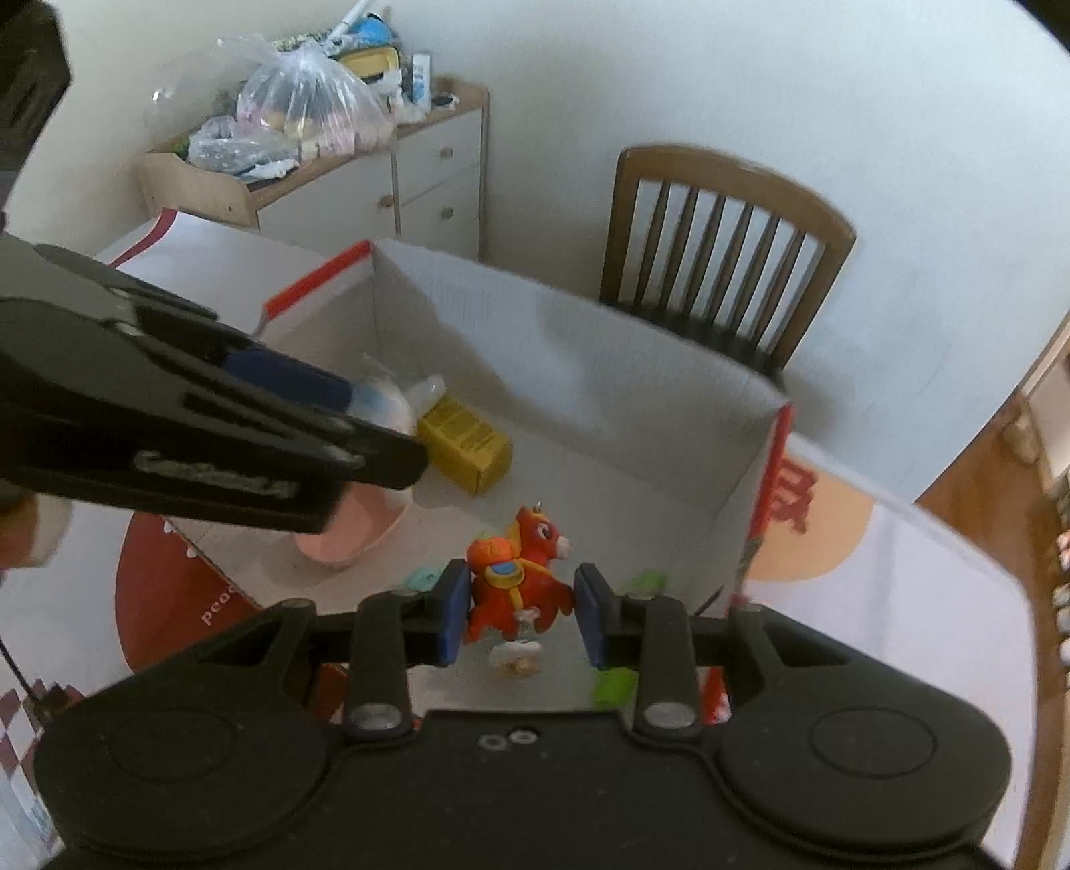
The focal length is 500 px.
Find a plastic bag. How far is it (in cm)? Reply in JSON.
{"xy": [302, 95], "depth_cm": 52.4}
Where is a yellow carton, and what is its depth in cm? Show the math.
Position in the image: (469, 451)
Endpoints: (442, 472), (481, 420)
Apparent span = √((481 − 442)² + (472 − 420)²) = 65 px
Real span ≈ 4.0 cm
Distance = focal length × real span ÷ apparent span = 500 × 4.0 ÷ 65 = 30.8 cm
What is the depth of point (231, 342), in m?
0.149
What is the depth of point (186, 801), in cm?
3.4
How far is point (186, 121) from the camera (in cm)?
51.4
